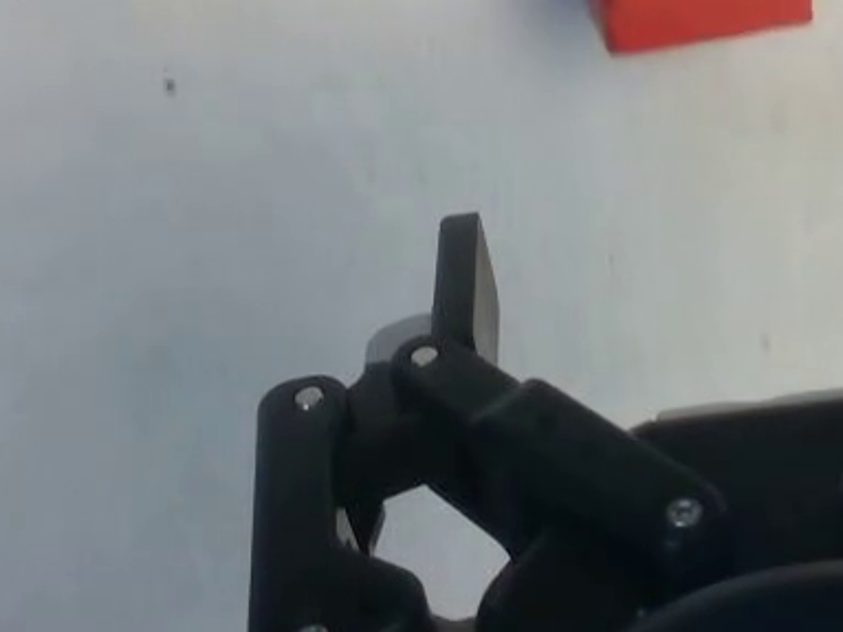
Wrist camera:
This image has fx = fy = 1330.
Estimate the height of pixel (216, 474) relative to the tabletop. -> Roughly 0 millimetres.
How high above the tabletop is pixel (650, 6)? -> Roughly 52 millimetres.
